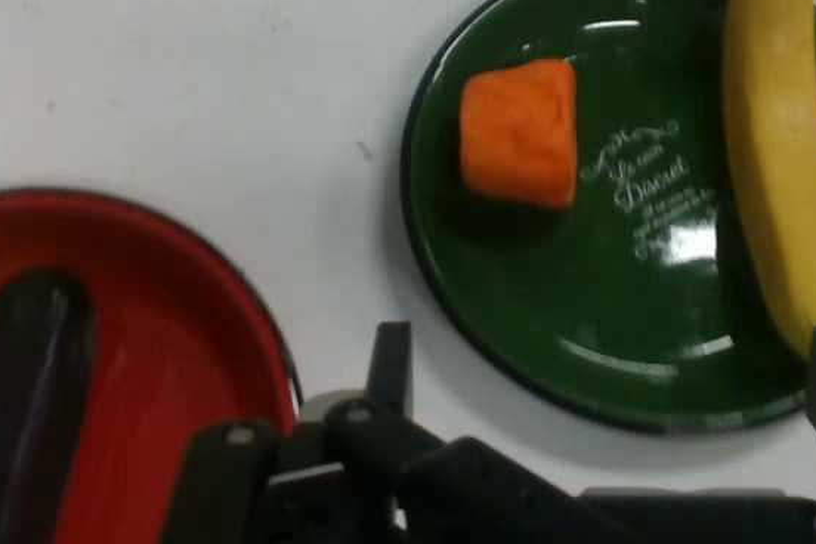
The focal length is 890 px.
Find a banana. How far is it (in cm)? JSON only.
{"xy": [788, 197], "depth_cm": 36.3}
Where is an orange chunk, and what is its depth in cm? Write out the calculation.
Location: (519, 111)
Opposite edges: (518, 67), (518, 200)
Size in the image = 200 - 67 = 133 px
Physical size ≈ 5.7 cm
Depth = focal length * physical size / size in the image = 890 * 5.7 / 133 = 38.1 cm
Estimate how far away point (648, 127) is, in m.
0.43
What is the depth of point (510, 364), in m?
0.35
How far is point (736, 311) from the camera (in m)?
0.39
